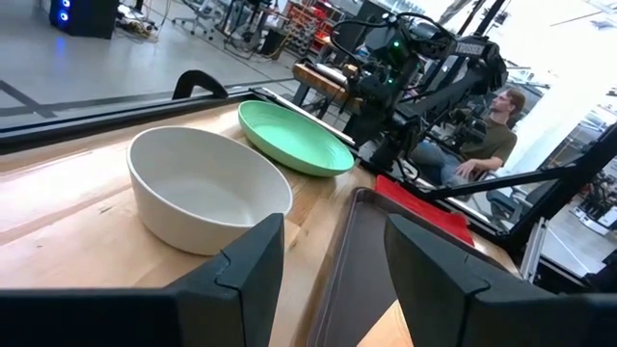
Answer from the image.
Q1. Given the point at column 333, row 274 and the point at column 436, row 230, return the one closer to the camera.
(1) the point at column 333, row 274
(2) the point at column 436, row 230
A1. (1)

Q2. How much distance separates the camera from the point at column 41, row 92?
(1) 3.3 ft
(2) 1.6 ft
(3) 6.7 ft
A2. (3)

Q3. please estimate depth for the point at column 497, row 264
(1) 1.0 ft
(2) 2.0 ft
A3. (2)

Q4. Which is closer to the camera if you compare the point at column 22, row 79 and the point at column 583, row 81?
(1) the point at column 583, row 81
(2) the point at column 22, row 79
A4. (2)

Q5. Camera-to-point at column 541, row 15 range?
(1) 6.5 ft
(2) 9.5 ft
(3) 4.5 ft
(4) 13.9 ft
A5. (4)

